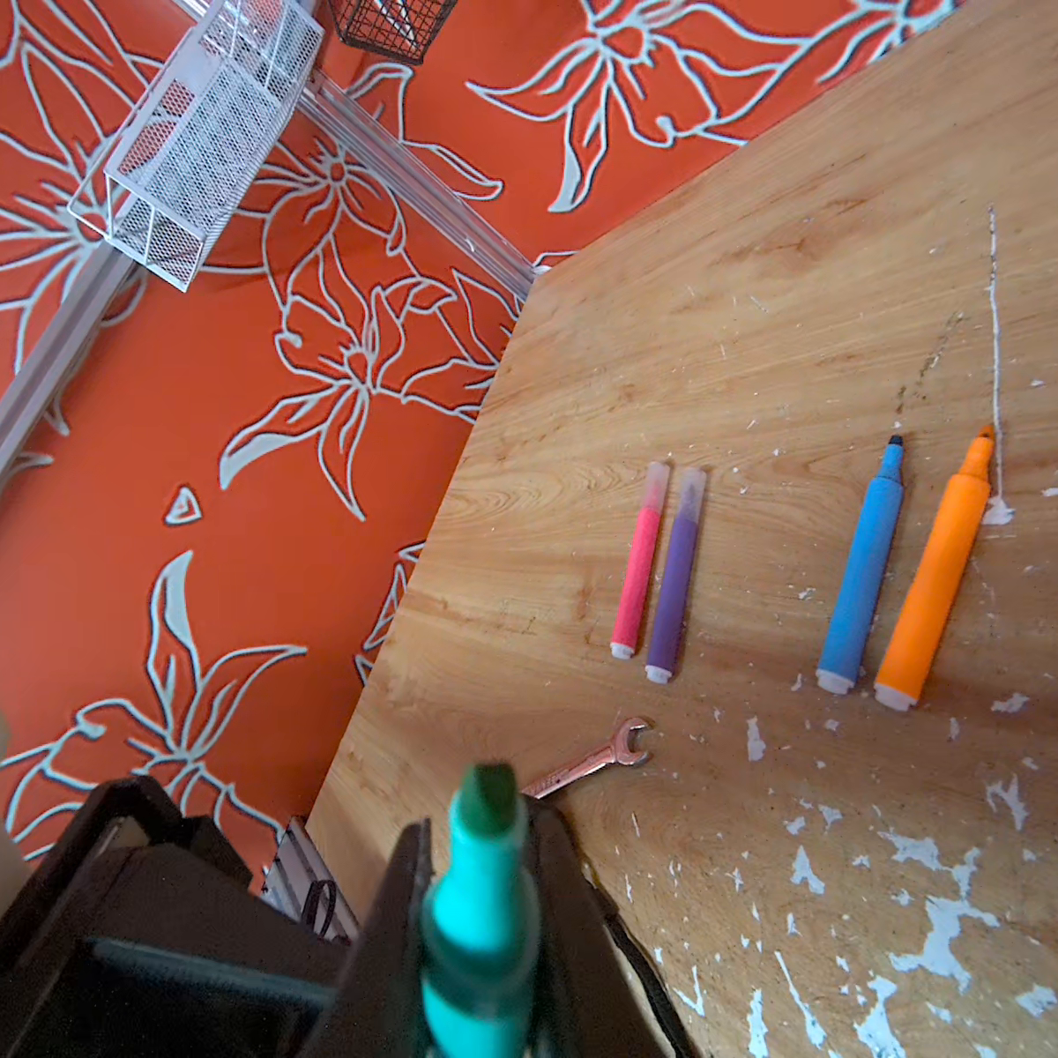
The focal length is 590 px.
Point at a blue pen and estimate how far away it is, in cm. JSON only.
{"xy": [868, 560], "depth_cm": 27.6}
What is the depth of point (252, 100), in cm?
58.4
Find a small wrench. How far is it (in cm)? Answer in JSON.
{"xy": [615, 755], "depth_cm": 34.7}
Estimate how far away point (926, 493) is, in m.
0.278
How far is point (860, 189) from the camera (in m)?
0.401
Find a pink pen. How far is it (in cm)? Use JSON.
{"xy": [627, 629], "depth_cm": 37.7}
